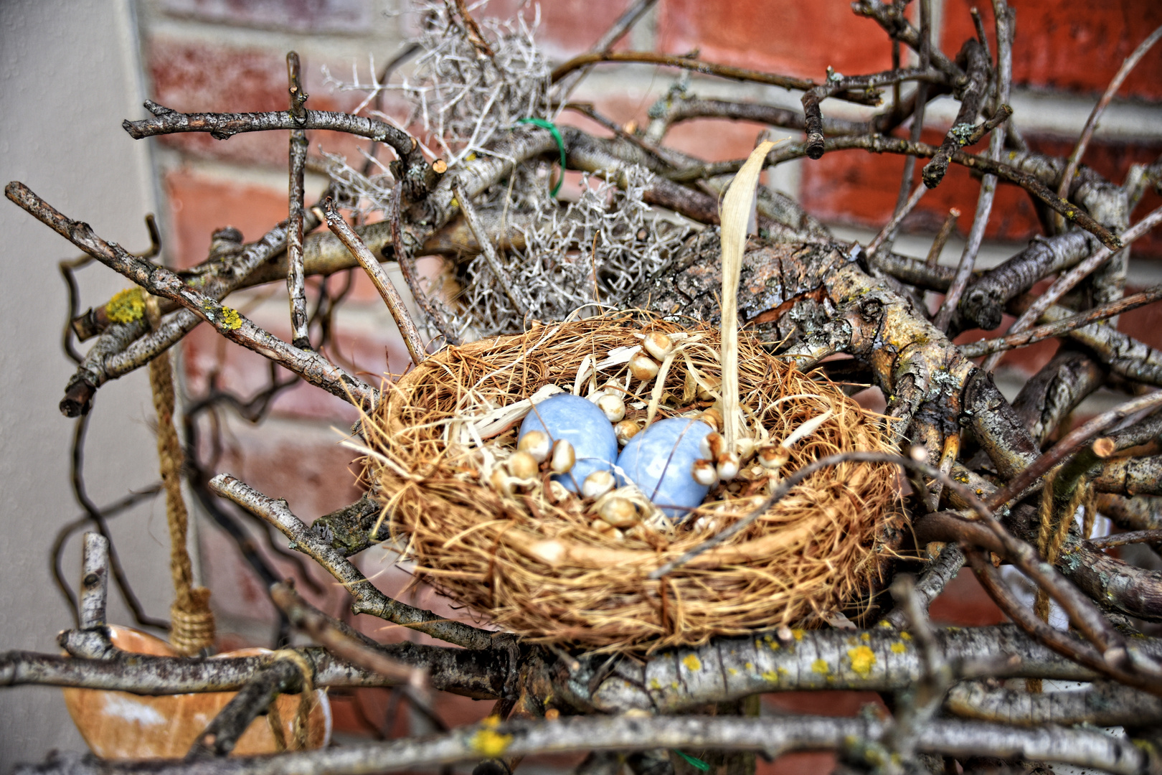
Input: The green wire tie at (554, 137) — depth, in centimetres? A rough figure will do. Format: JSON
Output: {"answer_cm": 42}
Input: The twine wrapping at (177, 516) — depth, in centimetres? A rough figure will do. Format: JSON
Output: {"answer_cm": 41}
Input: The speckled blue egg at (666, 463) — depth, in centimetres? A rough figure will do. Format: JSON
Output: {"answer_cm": 31}
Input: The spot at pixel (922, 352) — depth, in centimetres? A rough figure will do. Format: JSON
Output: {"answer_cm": 33}
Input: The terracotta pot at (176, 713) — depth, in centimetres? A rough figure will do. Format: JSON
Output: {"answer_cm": 37}
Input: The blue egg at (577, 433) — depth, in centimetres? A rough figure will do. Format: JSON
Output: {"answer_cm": 32}
